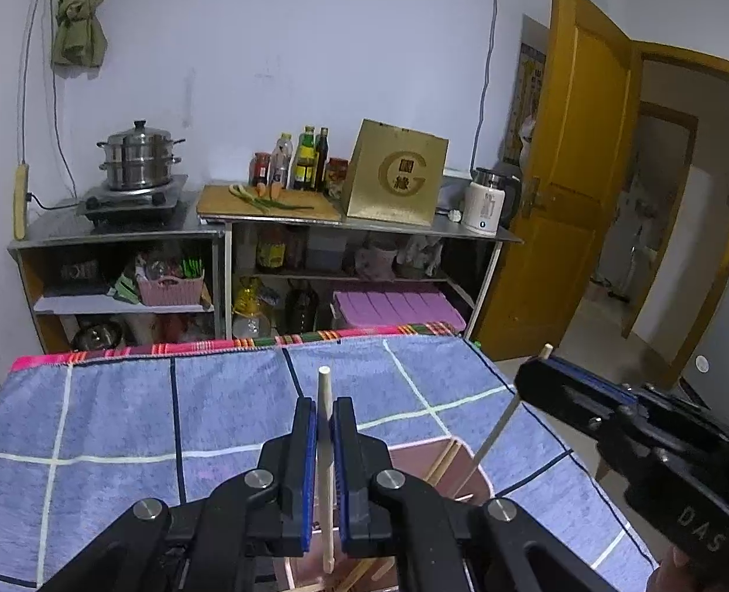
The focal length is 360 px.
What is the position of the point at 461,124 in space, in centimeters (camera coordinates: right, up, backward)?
(46.9, 80.7, -151.9)

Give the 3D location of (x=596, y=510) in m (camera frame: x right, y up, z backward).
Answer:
(0.317, -0.272, -0.336)

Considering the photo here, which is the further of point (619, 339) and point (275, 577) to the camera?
point (619, 339)

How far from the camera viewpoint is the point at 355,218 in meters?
1.149

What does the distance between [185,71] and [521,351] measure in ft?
6.943

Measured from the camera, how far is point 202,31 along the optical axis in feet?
3.279

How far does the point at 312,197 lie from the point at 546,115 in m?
1.018

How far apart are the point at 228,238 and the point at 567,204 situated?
146.1 cm

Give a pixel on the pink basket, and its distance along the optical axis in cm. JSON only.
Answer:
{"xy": [472, 482], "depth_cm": 23.6}

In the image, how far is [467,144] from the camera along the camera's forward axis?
1.582 metres

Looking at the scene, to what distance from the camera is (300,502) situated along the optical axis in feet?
0.236

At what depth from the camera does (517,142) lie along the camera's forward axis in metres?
1.649

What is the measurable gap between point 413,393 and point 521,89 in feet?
5.688

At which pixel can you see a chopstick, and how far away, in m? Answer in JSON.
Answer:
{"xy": [325, 466], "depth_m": 0.114}

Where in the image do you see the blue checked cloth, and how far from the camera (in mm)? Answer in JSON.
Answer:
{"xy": [108, 433], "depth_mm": 315}

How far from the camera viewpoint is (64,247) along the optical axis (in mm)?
916

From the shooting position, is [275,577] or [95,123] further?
[95,123]

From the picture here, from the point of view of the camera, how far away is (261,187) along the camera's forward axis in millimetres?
1168

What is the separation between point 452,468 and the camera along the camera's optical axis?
0.845 feet

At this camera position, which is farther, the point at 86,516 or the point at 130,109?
the point at 130,109
